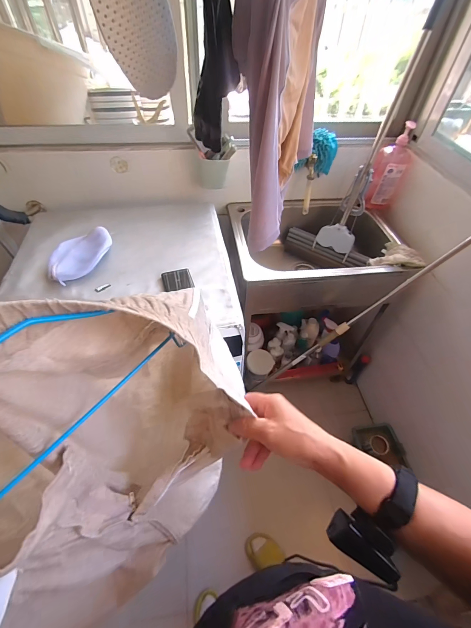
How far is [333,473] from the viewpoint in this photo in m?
0.308

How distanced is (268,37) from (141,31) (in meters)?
0.162

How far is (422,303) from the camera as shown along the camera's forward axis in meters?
1.011

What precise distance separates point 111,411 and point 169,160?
0.875m

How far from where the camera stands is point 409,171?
1020 mm

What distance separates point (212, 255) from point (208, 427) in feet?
1.800

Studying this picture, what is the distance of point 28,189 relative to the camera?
0.987 metres

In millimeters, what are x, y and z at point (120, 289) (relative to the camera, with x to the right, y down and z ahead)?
(-294, -63, 738)

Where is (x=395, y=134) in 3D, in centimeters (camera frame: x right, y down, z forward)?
(59.0, -66.1, 106.6)

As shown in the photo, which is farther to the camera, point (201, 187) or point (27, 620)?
point (201, 187)

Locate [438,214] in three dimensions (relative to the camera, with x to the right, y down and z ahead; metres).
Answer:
(0.653, -0.320, 0.928)

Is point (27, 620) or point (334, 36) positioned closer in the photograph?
point (27, 620)

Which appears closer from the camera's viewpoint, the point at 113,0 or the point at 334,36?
the point at 113,0

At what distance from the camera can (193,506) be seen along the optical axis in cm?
42.9

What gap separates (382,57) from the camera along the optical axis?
4.254 feet

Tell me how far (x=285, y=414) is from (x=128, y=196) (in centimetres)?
99.0

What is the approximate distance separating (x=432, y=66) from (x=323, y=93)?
693 mm

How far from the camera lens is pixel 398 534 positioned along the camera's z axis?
299 mm

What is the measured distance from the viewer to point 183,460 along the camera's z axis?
36.2 centimetres

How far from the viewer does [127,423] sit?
1.258 feet

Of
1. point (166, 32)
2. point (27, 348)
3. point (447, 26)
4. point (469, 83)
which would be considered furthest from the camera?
point (469, 83)

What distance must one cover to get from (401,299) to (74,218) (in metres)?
1.145

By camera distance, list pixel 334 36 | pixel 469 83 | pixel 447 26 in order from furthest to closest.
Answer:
1. pixel 469 83
2. pixel 334 36
3. pixel 447 26
